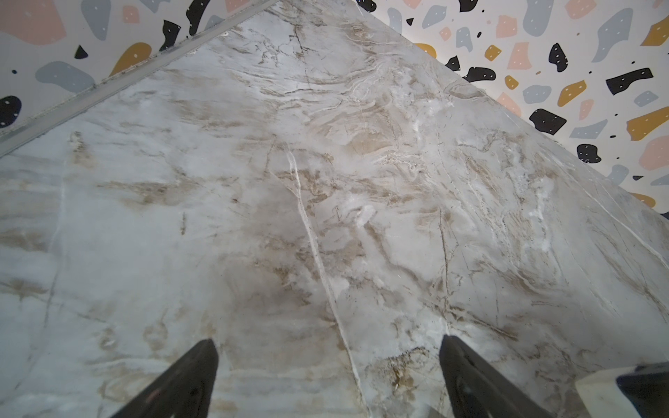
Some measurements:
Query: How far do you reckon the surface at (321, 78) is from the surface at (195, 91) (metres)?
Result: About 0.149 metres.
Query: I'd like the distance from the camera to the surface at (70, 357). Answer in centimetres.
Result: It's 13.9 centimetres away.
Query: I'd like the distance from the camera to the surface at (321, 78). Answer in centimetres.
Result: About 30.6 centimetres.
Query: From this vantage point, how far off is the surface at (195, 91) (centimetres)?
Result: 24.1 centimetres or so.
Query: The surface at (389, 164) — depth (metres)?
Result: About 0.278 metres from the camera.
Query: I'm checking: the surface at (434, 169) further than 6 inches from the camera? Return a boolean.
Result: true
